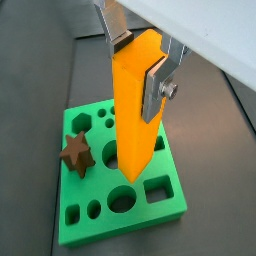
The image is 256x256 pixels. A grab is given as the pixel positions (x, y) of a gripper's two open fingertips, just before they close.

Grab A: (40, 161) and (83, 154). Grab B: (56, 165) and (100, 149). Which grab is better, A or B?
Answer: B

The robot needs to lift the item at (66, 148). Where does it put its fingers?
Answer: [[61, 172], [94, 145]]

